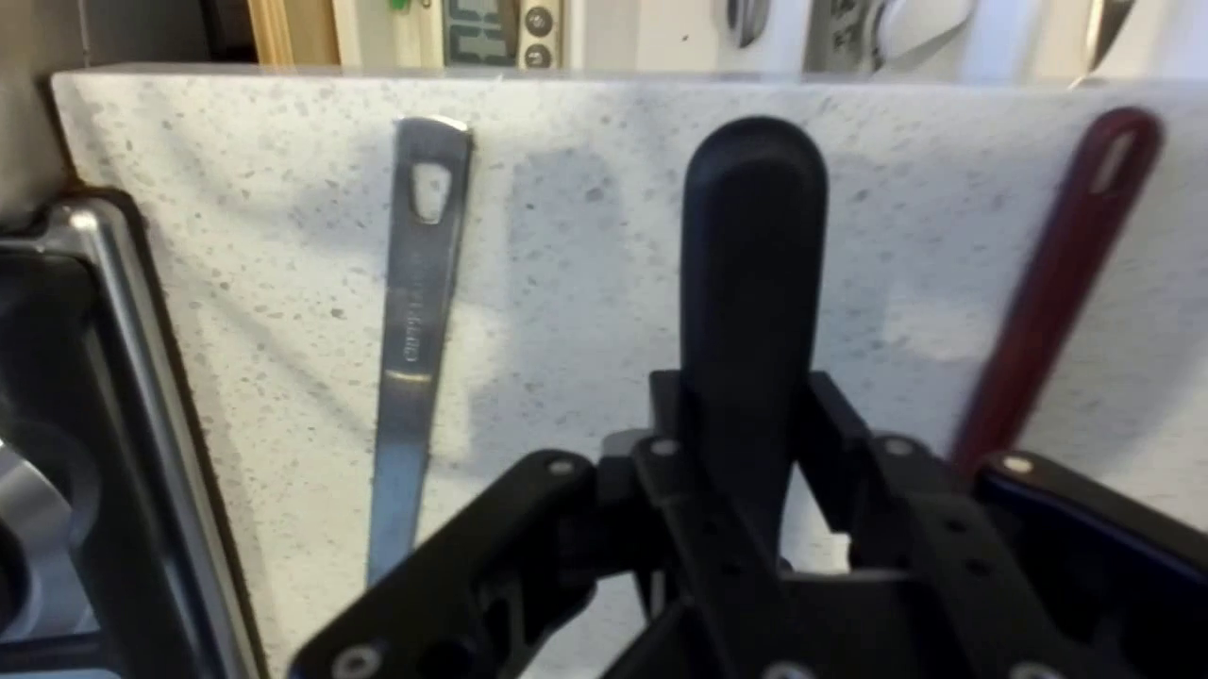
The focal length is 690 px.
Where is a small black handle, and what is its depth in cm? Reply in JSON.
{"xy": [757, 168], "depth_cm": 13.1}
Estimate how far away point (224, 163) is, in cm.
19.2
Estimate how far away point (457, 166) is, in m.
0.193
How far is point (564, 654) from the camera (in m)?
0.293
